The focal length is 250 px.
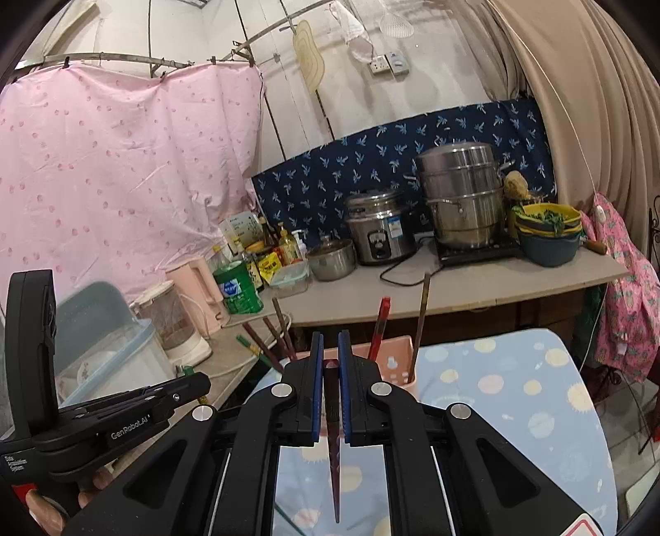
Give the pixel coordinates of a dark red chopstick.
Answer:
[333,445]

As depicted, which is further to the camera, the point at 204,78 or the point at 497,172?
the point at 204,78

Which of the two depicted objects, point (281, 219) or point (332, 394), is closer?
point (332, 394)

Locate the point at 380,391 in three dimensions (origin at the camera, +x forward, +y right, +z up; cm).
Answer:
(7.6, 1.6, -3.7)

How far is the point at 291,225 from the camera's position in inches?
52.16

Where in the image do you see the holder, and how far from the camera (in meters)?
(396,367), 0.367 meters

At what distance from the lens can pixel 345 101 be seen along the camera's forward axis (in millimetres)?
1033

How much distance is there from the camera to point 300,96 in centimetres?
107.6

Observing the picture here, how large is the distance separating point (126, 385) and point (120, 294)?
232 mm

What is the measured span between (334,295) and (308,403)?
0.75 metres

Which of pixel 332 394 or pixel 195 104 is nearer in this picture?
pixel 332 394

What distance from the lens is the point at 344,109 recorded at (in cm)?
105.5

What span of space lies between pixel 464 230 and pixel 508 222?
0.23 meters

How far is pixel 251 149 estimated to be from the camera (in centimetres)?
116.3

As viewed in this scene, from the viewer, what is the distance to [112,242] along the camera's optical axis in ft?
1.85

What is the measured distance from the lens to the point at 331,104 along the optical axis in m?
1.06

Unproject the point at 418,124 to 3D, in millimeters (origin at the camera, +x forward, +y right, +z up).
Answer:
(892, 363, 641)

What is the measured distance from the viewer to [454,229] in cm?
71.7

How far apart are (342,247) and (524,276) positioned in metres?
0.63
